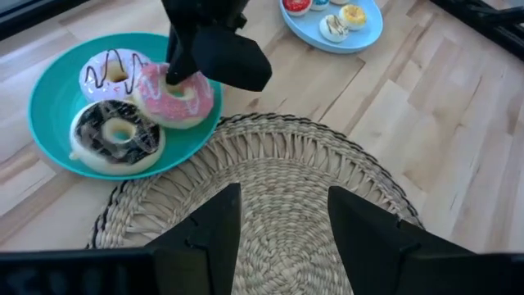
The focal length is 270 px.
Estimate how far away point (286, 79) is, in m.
0.381
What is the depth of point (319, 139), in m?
0.354
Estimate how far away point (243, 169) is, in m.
0.317
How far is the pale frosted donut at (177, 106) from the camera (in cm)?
28.0
